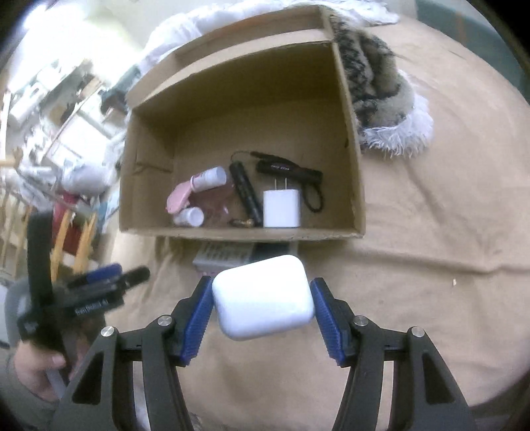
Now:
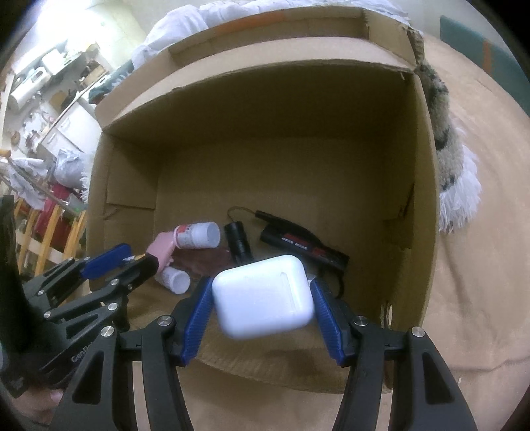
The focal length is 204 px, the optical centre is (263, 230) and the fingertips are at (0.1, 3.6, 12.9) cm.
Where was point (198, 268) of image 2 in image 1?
[210, 204]
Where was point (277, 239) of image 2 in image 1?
[267, 167]
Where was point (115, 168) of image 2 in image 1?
[141, 138]
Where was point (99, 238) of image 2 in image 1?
[130, 188]
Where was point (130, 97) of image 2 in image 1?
[150, 87]
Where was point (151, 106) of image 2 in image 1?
[167, 92]
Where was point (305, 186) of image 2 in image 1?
[285, 132]
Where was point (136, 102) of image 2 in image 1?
[156, 90]
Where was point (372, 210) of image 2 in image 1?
[335, 140]
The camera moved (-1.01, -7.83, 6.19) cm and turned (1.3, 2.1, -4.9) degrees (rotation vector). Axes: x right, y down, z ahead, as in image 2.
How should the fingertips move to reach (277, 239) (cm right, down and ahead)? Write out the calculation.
Match in image 1: (267, 167)
Lens distortion: small
Corrected for the turn = (267, 167) rotated by (-1.3, -2.1, 4.9) degrees = (265, 172)
Shift in y = 172 - 239 = -67 px
Pixels from centre = 172 - 230 = -58 px
Depth = (focal length · move down - pixels from centre · move ahead) / shift = (204 · (-7.83) - (-58) · 6.19) / (-67) = (-1597.32 - (-359.02)) / (-67) = -1238.3 / (-67) = 18.5 cm
Right of the camera = (x - centre x) · depth / focal length = (277 - 263) · 18.5 / 204 = 1.3 cm
Down from the camera = (y - centre y) · depth / focal length = (239 - 230) · 18.5 / 204 = 0.8 cm
Offset = (right, down, depth) - fingertips = (1.3, 0.8, 18.5) - (0.1, 3.6, 12.9) = (1.2, -2.8, 5.6) cm
If I closed now, would that point be between the fingertips? no
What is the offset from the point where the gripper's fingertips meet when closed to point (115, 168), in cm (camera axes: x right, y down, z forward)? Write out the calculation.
Match in image 1: (141, 138)
Lens distortion: too large to triangulate
Depth ≈ 18.0 cm
Right of the camera ≈ -17.0 cm
Down from the camera ≈ -7.0 cm
Offset = (right, down, depth) - fingertips = (-17.0, -7.0, 18.0) - (0.1, 3.6, 12.9) = (-17.1, -10.6, 5.1) cm
If I closed now, would that point be between the fingertips? no
